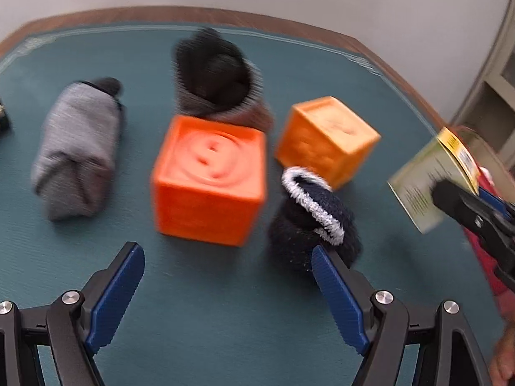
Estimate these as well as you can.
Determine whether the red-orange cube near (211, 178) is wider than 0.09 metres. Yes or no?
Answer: No
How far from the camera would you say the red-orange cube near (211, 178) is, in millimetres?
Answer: I'd say 125 millimetres.
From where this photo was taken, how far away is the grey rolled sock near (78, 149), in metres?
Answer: About 0.128 metres from the camera.
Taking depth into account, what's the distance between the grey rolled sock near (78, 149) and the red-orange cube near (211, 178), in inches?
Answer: I get 3.1 inches.
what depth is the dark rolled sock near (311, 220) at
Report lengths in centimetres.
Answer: Maybe 11.4 centimetres.
